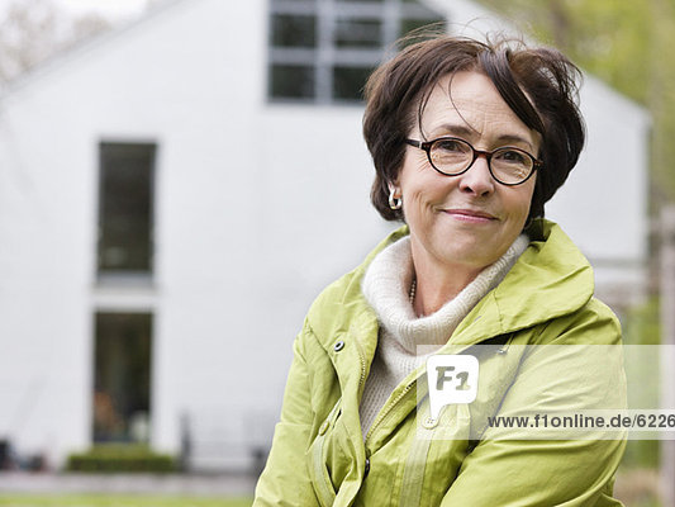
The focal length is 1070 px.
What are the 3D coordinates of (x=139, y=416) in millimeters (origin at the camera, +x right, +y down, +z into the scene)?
(-3325, 2739, 17959)

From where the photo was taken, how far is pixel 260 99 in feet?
52.8

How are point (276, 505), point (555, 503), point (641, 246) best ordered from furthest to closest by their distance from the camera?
point (641, 246), point (276, 505), point (555, 503)

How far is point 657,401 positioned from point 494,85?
18.1 feet

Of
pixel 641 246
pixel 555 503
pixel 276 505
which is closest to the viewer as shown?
pixel 555 503

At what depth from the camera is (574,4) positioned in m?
17.8

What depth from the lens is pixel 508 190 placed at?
1.73 meters

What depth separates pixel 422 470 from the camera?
162 cm

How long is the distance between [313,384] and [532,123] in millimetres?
593

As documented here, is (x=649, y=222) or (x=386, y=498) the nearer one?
(x=386, y=498)

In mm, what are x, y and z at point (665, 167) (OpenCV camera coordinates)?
(4036, -1052, 13118)

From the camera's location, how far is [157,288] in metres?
16.0

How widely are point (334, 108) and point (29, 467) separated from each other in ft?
22.4

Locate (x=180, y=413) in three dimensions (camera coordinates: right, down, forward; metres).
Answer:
(-2.32, 2.37, 15.76)

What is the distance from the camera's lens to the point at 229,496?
41.3ft

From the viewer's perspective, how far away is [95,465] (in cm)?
1526

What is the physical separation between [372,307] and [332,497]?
0.34 metres

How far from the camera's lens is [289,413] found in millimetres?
1936

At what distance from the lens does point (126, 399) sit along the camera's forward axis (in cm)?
1952

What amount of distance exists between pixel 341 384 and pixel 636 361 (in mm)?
4933

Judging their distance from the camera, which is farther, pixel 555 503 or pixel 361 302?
pixel 361 302

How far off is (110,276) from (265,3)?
4.76 m

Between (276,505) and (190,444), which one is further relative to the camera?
(190,444)
